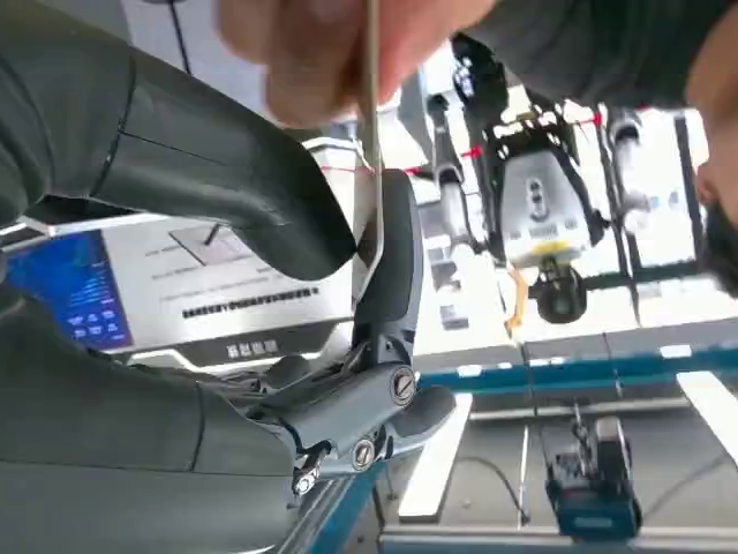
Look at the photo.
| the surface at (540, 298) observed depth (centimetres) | 184.0 |
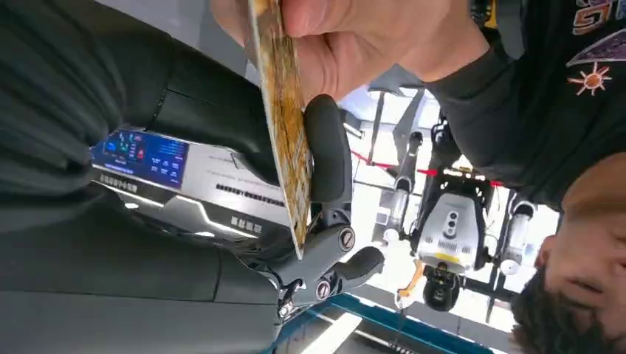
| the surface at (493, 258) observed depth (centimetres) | 152.4 |
